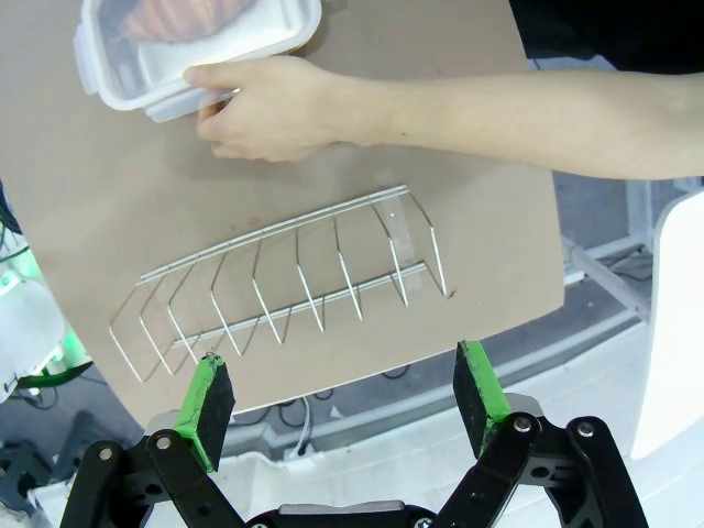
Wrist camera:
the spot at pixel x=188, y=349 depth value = 44.3 cm
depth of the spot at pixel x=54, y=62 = 29.6 cm
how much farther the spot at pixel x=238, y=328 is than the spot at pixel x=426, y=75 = 8.9 cm
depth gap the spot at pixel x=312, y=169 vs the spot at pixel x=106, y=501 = 30.2 cm
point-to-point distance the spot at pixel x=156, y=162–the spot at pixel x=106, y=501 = 35.5 cm
